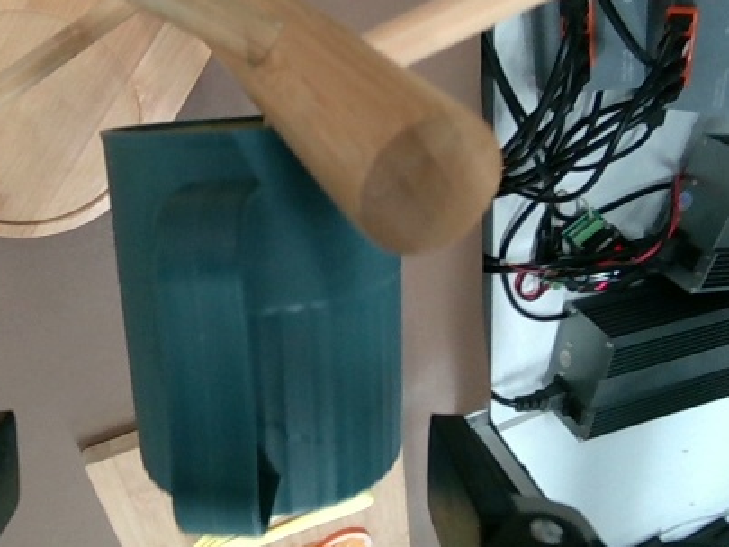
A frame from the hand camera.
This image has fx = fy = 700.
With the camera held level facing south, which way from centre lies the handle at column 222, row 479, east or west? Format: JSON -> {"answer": "east"}
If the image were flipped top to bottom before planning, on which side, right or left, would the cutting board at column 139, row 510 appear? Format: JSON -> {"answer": "left"}
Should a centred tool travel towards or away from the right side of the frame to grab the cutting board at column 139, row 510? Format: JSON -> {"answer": "away from"}
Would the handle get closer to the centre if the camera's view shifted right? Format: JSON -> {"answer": "no"}
